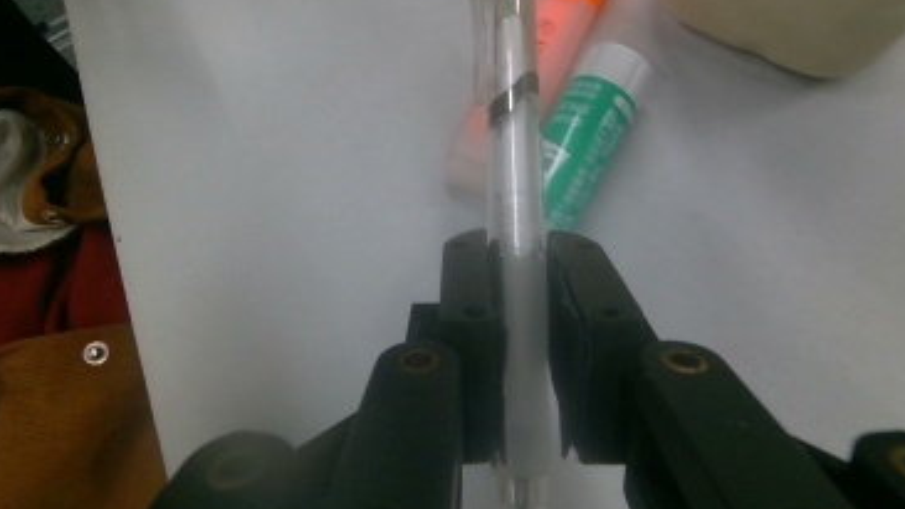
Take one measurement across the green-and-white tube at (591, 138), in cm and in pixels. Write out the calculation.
Real size ~ 2.2 cm
Endpoints: (551, 117), (614, 150)
Size in pixels = sqrt((614 - 551)**2 + (150 - 117)**2) = 71 px
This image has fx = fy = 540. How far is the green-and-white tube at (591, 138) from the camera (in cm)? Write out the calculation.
Depth = focal length * real size / size in pixels = 540 * 2.2 / 71 = 16.7 cm
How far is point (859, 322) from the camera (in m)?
0.16
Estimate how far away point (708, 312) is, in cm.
16.6
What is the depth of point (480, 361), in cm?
7.6
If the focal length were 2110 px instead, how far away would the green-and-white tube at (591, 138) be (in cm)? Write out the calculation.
Depth = focal length * real size / size in pixels = 2110 * 2.2 / 71 = 65.4 cm
